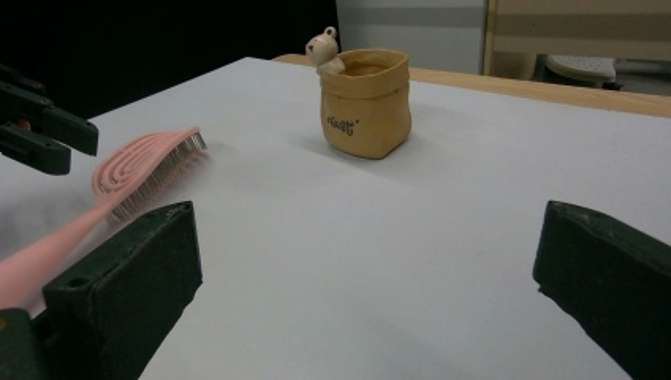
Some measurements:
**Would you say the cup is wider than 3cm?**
yes

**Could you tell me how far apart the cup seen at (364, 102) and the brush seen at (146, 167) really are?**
19.3cm

